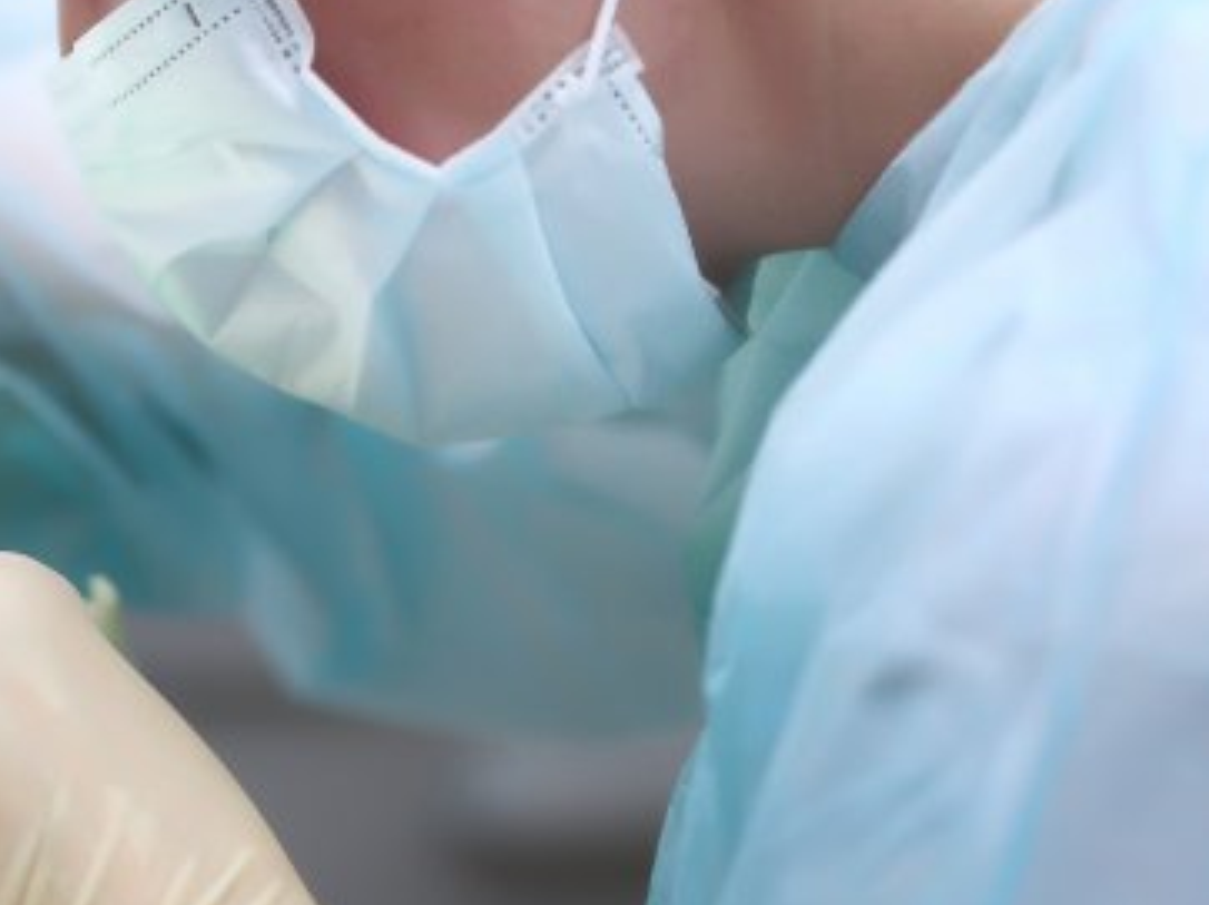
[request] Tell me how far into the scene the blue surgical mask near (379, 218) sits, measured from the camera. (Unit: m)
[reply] Approx. 0.702 meters
